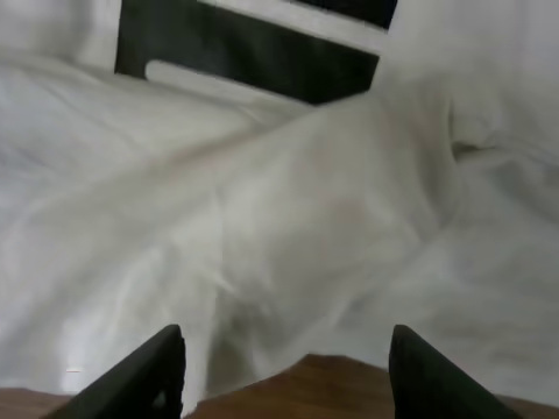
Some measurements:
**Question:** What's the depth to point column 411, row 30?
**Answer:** 122 millimetres

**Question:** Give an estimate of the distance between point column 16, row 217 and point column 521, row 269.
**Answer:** 199 millimetres

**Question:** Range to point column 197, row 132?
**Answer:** 135 millimetres

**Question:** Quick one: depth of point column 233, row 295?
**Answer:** 155 millimetres

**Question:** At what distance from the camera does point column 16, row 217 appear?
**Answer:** 147 millimetres

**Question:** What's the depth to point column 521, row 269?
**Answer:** 147 millimetres

